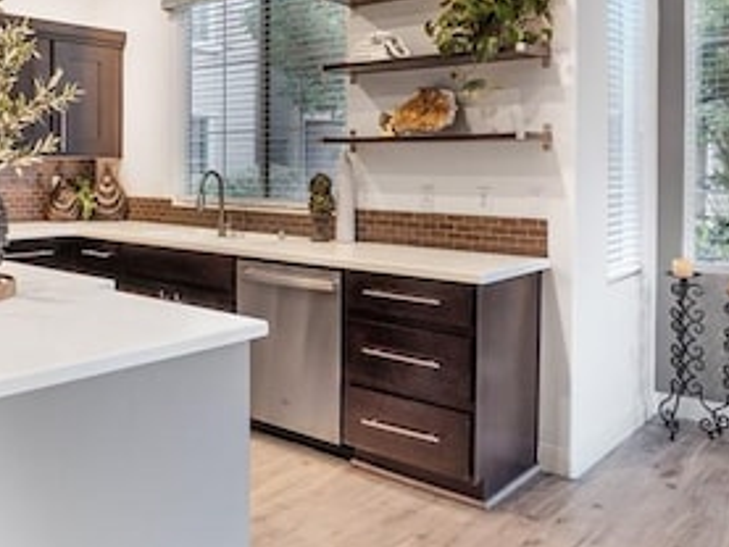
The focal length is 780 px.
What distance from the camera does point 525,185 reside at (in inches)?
143

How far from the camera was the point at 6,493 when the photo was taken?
1.54 meters

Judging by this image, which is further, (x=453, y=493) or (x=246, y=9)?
(x=246, y=9)

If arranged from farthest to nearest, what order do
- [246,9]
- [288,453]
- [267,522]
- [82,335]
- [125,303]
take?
[246,9] → [288,453] → [267,522] → [125,303] → [82,335]

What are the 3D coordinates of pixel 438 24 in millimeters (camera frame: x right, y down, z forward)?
(315, -1113, 3496)

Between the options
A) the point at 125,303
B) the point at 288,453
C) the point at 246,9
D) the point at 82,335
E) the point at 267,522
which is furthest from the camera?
the point at 246,9

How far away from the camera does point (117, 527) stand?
5.80 ft

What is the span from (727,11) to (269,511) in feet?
10.9

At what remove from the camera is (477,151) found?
3713mm

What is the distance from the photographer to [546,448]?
3707mm

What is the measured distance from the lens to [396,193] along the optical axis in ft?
13.1

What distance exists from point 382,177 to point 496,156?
0.60 meters

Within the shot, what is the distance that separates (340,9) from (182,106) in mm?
1333

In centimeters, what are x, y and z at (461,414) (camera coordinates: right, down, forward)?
(34, 52, 322)

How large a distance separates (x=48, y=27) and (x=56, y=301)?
3.11 m

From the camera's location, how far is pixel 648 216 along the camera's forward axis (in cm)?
440

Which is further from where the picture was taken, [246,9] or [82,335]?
[246,9]

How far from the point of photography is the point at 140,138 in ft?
16.7

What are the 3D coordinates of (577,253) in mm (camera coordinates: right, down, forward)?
(861, -105, 3567)

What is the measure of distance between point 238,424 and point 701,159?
3255mm

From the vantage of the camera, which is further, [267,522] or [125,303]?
[267,522]

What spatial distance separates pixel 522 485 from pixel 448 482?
37 centimetres

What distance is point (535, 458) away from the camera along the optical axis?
370 centimetres
